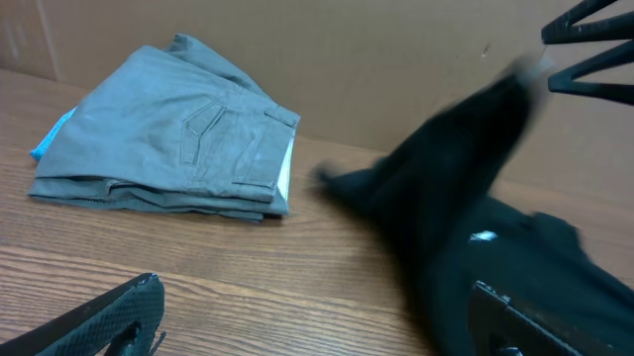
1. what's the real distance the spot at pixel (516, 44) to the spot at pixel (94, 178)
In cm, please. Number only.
62.5
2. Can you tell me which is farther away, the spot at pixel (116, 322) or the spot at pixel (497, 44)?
spot at pixel (497, 44)
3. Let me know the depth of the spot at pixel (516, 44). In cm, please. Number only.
52.3
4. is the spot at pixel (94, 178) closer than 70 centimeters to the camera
Yes
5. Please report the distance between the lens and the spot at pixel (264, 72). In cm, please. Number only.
55.0
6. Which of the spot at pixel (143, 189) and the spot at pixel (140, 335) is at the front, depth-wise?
spot at pixel (140, 335)
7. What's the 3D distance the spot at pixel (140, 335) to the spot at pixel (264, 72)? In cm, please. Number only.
51.9
